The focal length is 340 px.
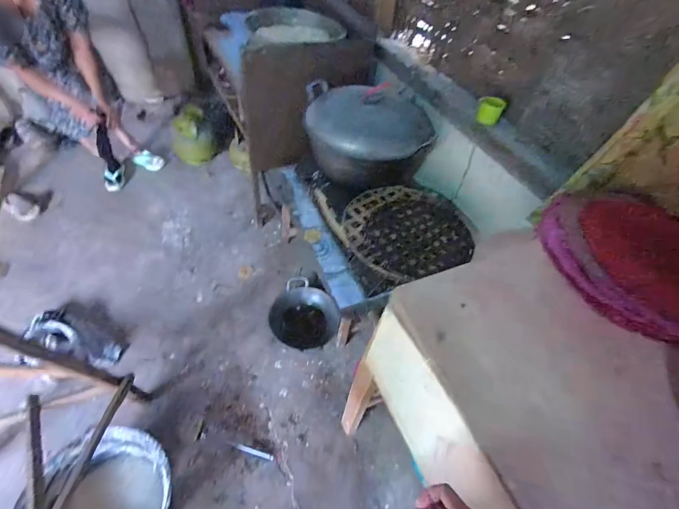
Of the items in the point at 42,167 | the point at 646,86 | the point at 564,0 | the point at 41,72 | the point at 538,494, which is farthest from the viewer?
the point at 42,167

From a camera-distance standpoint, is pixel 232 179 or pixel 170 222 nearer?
pixel 170 222

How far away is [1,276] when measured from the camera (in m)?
1.602

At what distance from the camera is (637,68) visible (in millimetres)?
866

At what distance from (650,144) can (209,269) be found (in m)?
1.709

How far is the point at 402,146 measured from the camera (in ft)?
3.898

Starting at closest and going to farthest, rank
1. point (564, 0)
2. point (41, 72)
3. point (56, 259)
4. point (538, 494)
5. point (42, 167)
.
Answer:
point (538, 494) → point (564, 0) → point (41, 72) → point (56, 259) → point (42, 167)

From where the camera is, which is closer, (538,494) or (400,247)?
(538,494)

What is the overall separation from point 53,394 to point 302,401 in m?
0.944

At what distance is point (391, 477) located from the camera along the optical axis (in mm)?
1251

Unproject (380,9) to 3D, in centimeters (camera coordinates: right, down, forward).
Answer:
(20.5, -121.1, 170.0)

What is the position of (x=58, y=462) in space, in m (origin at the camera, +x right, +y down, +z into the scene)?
(-0.897, 0.666, 1.100)

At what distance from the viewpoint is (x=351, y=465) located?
1.274 metres

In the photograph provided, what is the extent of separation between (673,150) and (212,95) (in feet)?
7.306

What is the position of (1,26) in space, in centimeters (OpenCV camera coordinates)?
(-129.0, -87.4, 131.6)

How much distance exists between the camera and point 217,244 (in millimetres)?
1853

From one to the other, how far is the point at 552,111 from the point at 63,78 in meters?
2.056

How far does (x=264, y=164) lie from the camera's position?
1822 millimetres

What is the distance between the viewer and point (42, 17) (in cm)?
136.7

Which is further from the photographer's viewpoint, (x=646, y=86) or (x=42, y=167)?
(x=42, y=167)

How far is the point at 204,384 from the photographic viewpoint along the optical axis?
1.406m

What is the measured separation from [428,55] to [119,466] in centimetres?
203.4

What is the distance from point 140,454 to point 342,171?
120.2 centimetres
